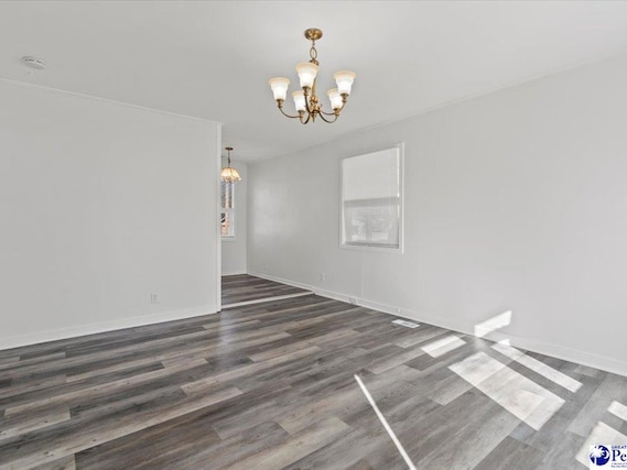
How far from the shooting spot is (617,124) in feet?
9.43

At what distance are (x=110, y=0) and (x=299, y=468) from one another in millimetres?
3074

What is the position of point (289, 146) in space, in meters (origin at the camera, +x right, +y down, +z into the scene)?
(-0.46, -1.67, 6.30)

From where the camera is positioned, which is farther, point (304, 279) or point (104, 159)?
point (304, 279)

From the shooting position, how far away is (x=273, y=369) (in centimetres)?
295

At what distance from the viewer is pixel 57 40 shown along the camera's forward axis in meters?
2.64

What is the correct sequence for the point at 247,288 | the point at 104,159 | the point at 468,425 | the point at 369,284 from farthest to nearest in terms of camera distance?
the point at 247,288 > the point at 369,284 > the point at 104,159 > the point at 468,425

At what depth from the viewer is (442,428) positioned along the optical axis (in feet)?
6.90

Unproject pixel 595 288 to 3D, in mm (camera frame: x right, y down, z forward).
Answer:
(2520, 482, 2991)

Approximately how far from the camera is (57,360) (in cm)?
312

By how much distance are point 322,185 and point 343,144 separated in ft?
2.73

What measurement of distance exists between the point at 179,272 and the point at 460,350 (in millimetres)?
3565

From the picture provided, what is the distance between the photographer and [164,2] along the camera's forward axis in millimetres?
2194

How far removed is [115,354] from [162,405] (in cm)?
126

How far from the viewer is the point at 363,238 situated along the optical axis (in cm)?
527

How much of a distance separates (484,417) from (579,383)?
43.6 inches

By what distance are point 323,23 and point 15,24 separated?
2.27 m

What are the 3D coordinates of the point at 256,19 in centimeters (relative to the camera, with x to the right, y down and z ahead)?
(-41, -154, 237)

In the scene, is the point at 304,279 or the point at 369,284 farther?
the point at 304,279

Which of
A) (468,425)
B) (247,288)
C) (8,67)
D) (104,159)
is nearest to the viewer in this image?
(468,425)

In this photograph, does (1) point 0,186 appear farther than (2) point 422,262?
No

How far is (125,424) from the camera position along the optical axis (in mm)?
2125

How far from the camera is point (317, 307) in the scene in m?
5.13
